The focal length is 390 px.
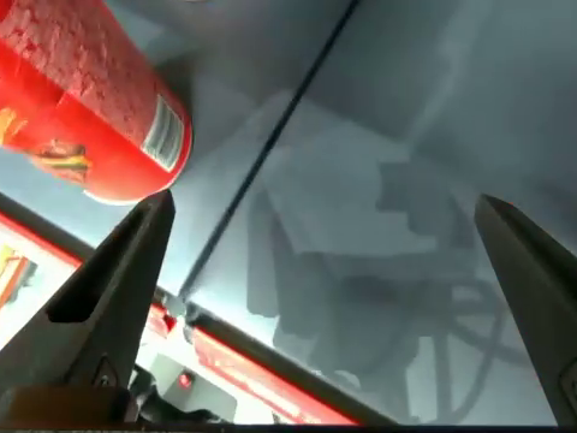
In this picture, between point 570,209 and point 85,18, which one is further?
point 570,209

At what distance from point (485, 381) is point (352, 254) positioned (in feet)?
0.291

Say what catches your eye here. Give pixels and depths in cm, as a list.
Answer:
- barcode panel [164, 132]: 19.3 cm

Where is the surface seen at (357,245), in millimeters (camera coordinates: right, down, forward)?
(37, 15, 208)

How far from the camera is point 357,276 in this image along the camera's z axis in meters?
0.205

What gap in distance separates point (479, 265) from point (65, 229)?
0.224m

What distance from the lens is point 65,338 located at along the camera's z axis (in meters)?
0.072

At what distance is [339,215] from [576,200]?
127 mm

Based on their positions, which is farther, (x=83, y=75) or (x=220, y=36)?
(x=220, y=36)

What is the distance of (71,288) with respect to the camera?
3.30 inches

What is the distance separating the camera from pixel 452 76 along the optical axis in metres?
0.226

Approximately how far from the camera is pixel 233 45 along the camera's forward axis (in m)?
0.239

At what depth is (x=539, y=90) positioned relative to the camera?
221mm

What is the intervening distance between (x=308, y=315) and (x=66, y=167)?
0.129m

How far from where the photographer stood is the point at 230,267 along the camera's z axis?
210 mm

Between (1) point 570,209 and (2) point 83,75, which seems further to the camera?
(1) point 570,209

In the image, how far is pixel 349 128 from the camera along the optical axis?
0.223m

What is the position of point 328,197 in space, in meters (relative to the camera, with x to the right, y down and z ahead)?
(0.022, -0.010, 0.215)
